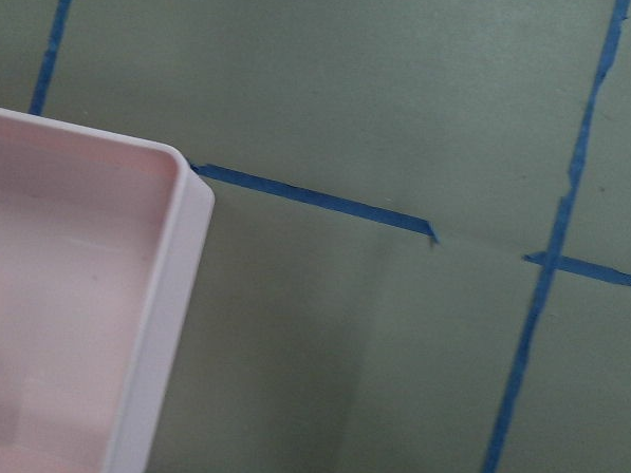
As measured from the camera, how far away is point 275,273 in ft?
1.18

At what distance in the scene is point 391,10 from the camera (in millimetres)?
358

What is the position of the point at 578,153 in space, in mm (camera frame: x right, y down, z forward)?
(188, -59, 352)

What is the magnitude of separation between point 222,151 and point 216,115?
0.03m

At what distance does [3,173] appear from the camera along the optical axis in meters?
0.37

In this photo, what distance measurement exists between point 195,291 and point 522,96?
278mm

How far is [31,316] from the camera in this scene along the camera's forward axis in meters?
0.36

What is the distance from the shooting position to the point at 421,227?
0.35 meters

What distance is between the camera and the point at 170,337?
339 mm

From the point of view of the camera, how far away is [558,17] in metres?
0.35

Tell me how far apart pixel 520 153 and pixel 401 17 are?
0.432 feet

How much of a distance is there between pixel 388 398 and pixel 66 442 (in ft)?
0.79

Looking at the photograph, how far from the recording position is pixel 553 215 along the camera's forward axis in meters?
0.35

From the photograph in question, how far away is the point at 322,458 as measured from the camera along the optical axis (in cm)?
35.7

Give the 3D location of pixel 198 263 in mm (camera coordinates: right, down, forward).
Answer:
(-87, 20, 361)

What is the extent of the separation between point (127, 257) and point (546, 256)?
30.6 cm

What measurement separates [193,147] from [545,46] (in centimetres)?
26.6

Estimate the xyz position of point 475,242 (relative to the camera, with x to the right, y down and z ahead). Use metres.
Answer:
(0.115, 0.004, 0.354)
